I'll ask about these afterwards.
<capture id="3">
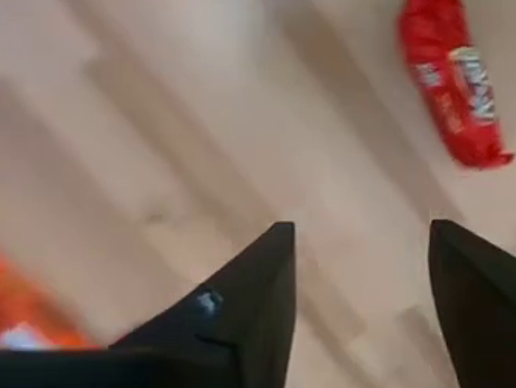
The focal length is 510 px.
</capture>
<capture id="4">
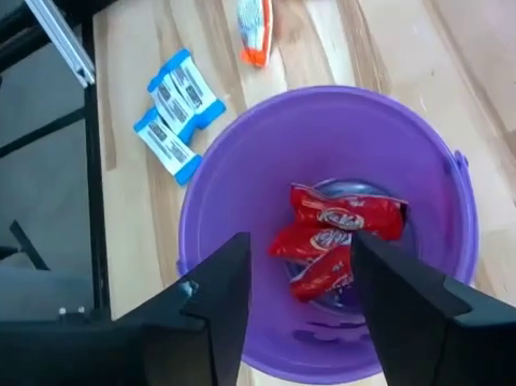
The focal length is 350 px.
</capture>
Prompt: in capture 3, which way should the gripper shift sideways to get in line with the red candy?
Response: Right.

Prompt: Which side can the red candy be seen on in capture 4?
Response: Right.

